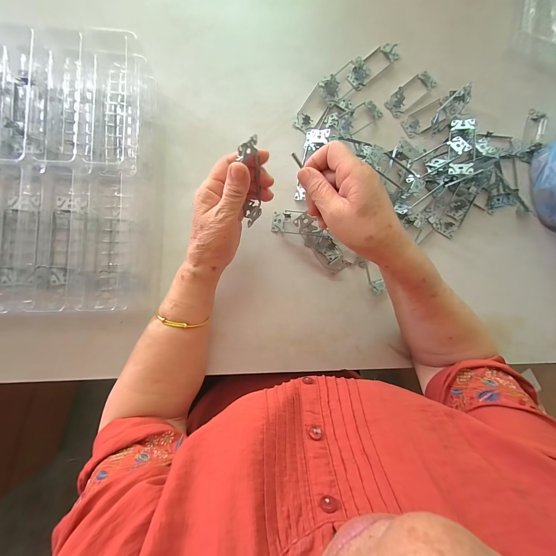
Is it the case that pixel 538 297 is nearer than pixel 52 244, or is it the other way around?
pixel 52 244

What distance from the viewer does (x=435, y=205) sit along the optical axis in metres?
0.419

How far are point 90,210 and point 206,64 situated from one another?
295 millimetres

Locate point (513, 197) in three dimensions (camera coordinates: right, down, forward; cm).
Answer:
(41.1, -14.1, 44.4)

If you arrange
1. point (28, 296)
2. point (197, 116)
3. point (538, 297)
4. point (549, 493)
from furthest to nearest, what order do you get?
point (538, 297)
point (197, 116)
point (28, 296)
point (549, 493)

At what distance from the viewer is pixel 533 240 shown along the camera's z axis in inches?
17.40

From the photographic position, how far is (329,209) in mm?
254

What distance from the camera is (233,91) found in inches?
16.19

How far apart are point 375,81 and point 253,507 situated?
0.593 m

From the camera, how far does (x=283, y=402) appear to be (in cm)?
26.0

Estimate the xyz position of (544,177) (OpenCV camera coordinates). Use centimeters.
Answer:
(45.4, -17.2, 43.4)

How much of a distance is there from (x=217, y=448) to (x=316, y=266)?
0.268m

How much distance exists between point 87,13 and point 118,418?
1.841 ft

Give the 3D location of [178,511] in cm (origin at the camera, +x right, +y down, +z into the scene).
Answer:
(-7.5, 17.5, 19.1)

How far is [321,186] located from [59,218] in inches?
12.29

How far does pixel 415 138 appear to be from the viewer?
1.438 ft

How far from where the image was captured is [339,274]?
0.402m

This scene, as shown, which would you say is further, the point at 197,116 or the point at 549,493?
the point at 197,116

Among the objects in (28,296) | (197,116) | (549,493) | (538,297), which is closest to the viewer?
(549,493)

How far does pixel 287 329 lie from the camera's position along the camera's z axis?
1.258ft

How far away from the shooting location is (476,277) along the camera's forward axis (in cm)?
43.8

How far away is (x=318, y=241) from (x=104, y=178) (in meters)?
0.299

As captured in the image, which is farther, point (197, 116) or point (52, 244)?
point (197, 116)
